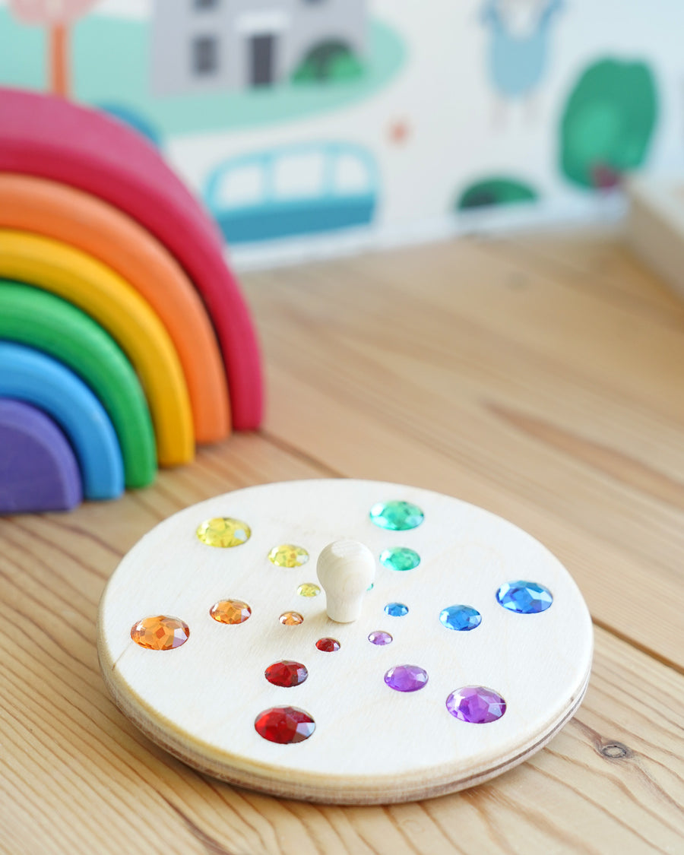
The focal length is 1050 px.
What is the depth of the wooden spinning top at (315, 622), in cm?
43.4
